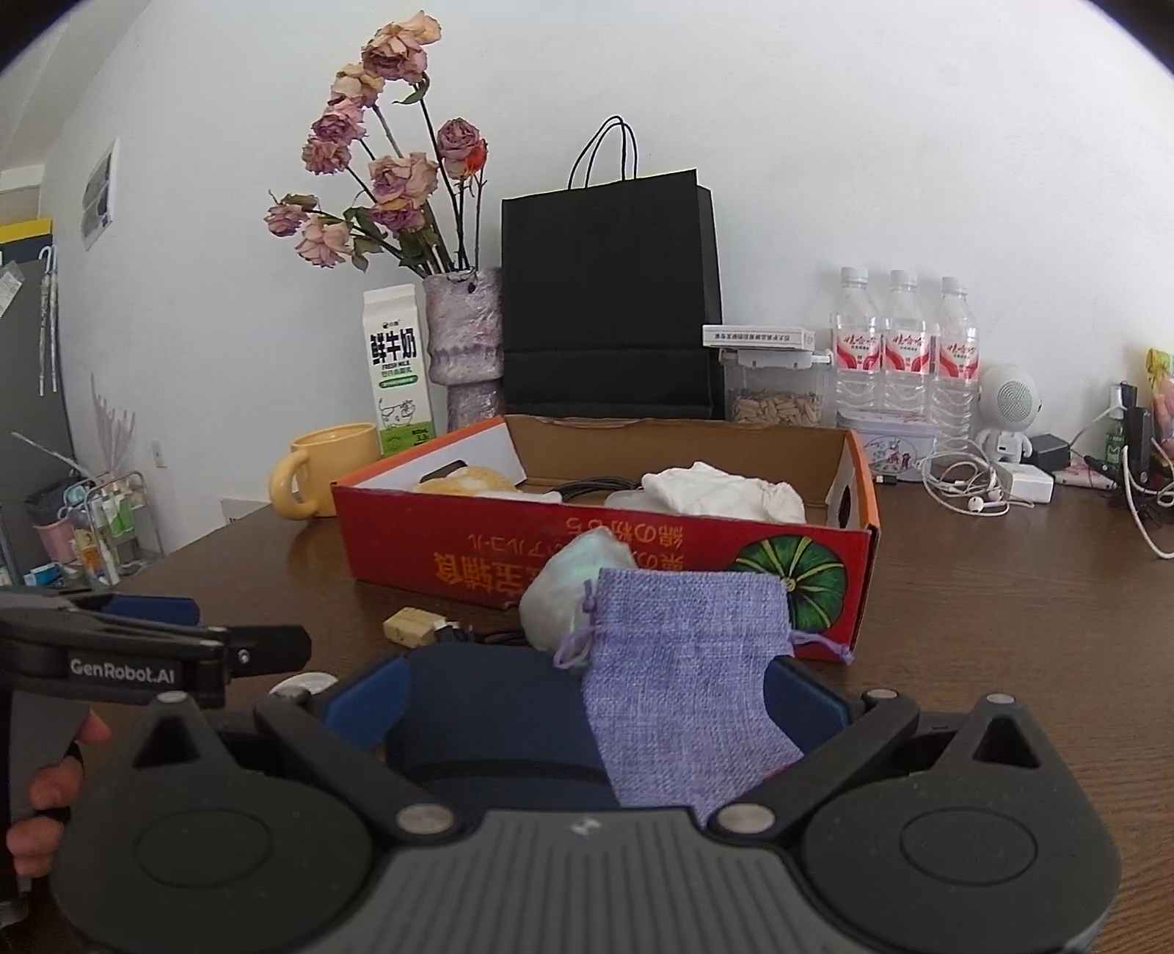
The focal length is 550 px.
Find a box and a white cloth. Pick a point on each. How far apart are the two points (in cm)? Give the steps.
Box: pixel (458, 548), depth ≈ 30.3 cm
White cloth: pixel (698, 492), depth ≈ 32.5 cm
Offset across the image ≈ 14.3 cm
Depth offset = 32.5 − 30.3 = 2.2 cm
Straight-line distance = √(offset across the image² + depth offset²) = √(14.3² + 2.2²) = 14.5 cm
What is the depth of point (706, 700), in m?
0.212
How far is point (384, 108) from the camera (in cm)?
66.3
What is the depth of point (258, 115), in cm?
74.9
